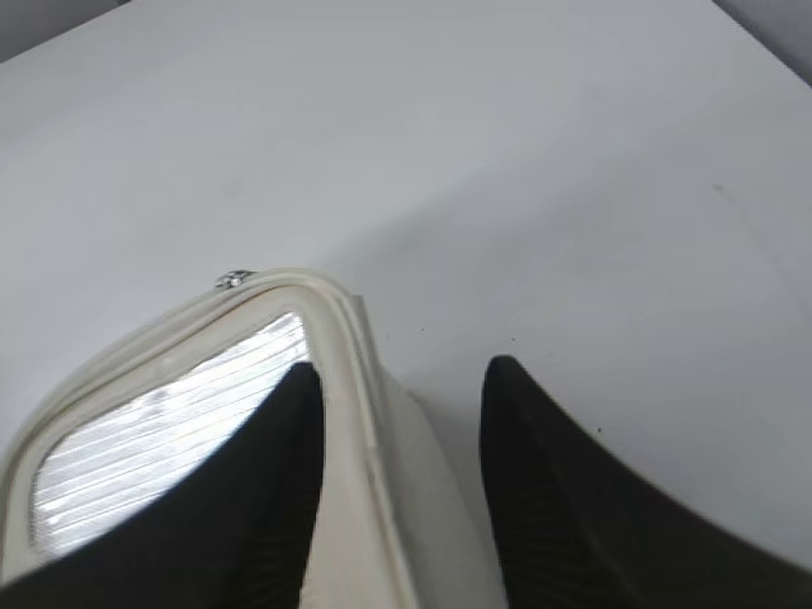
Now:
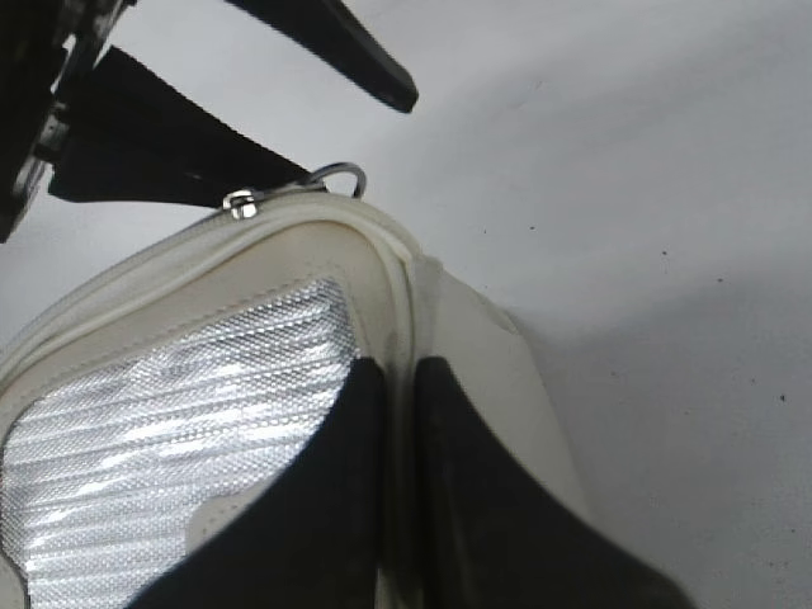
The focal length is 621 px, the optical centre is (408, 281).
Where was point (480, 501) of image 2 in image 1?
on the gripper
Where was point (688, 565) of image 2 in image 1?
hidden
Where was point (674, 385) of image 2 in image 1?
hidden
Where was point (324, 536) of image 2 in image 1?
on the gripper
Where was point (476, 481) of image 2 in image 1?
on the gripper
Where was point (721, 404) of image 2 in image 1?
hidden
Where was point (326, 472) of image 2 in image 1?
on the gripper
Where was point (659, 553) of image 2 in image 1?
hidden
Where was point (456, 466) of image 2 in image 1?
on the gripper
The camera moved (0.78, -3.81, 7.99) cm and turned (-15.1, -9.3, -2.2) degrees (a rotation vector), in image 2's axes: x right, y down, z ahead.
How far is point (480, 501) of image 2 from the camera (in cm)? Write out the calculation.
Match in image 1: it moves with the camera, so can't triangulate
Depth ~ 7.3 cm
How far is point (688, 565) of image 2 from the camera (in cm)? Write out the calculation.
Match in image 1: hidden, so can't triangulate
Depth ~ 20.6 cm
